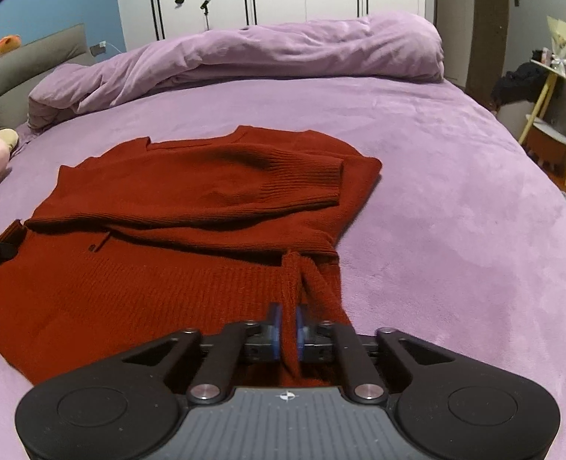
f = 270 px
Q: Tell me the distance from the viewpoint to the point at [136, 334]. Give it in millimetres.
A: 135 mm
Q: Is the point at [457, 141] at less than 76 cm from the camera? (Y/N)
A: Y
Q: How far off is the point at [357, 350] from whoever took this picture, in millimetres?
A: 73 mm
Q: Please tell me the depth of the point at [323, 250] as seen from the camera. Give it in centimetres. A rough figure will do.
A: 18 cm
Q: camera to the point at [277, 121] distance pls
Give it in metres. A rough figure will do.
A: 0.40 m
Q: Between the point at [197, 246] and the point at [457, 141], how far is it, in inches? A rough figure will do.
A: 14 in
